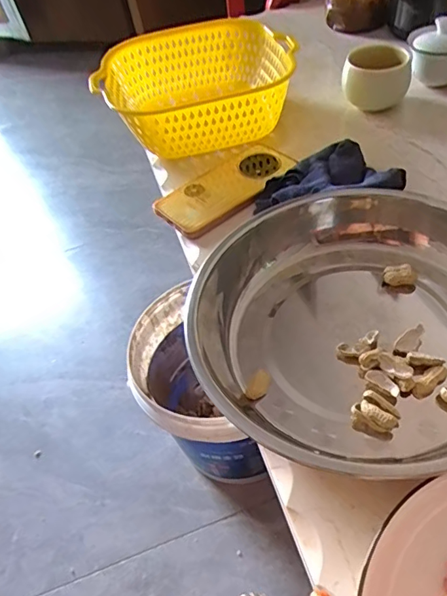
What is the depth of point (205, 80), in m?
0.585
